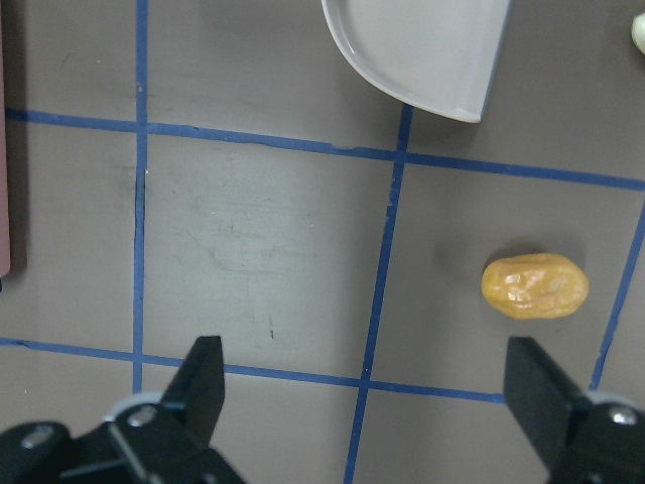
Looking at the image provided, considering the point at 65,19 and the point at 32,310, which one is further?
the point at 32,310

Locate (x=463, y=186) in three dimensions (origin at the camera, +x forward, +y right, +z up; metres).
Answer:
(0.439, 0.128, 0.052)

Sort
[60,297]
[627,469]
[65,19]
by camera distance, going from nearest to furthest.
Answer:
[627,469] < [65,19] < [60,297]

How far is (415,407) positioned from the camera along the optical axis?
0.48 metres

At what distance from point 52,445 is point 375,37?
39.2cm

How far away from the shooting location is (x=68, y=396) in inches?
18.79

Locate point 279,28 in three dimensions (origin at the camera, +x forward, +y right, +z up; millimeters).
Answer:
(412, -42, 188)

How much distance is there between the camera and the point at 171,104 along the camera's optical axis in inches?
16.62

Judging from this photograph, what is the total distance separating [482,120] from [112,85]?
33.7 centimetres

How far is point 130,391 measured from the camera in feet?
1.56

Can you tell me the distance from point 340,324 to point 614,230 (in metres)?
0.28

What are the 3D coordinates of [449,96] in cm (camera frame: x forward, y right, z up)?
(41.6, 11.0, 12.9)

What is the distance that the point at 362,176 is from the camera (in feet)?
1.43

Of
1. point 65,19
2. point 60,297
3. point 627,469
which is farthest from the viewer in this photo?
point 60,297

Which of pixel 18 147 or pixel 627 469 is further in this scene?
pixel 18 147

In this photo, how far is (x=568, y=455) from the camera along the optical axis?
9.0 centimetres

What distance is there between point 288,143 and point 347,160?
0.06 meters

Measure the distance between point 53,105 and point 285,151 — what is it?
0.699 ft

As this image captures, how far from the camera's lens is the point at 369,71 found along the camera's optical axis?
40.4cm

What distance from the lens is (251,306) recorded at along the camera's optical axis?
1.506 ft

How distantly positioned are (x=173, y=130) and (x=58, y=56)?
11.7cm

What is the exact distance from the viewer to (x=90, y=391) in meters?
0.48
